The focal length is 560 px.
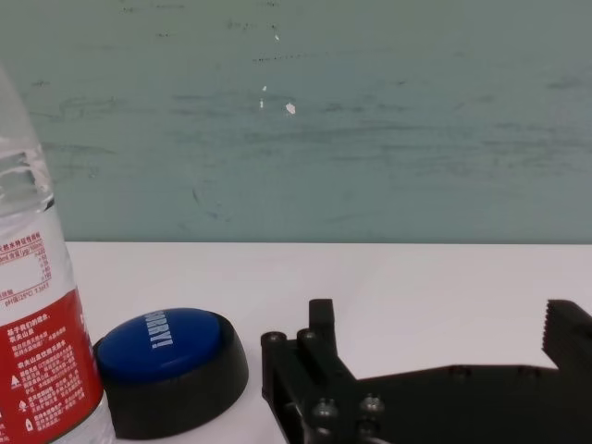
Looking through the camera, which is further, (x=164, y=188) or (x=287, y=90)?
(x=164, y=188)

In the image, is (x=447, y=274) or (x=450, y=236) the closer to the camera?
(x=447, y=274)

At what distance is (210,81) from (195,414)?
310 millimetres

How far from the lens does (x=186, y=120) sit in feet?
1.69

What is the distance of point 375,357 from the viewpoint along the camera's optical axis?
1.084 feet

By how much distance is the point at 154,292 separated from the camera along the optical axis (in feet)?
1.47

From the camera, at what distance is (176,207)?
1.804 feet

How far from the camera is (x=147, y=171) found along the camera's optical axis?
54.4 centimetres

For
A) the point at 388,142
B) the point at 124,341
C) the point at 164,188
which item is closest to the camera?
the point at 124,341

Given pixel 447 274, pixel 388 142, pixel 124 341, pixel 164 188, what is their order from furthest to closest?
pixel 164 188, pixel 388 142, pixel 447 274, pixel 124 341

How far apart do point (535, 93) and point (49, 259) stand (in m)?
0.36

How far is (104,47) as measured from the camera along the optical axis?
51.1 cm

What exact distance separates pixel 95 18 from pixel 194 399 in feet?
1.23

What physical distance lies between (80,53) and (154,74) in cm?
7.6

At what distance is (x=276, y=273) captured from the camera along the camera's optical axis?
46.1cm

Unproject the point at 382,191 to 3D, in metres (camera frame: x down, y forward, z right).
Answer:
(-0.034, 0.488, 0.068)

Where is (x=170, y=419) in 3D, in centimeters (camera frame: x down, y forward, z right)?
(9.3, 27.6, -6.6)

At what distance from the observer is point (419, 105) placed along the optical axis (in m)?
0.46

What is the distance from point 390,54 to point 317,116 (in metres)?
0.08

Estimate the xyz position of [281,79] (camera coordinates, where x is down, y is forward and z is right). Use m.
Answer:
(-0.128, 0.477, -0.019)

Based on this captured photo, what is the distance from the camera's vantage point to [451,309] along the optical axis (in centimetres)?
37.5

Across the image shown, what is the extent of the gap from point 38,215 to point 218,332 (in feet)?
0.40

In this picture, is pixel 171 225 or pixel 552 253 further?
pixel 171 225
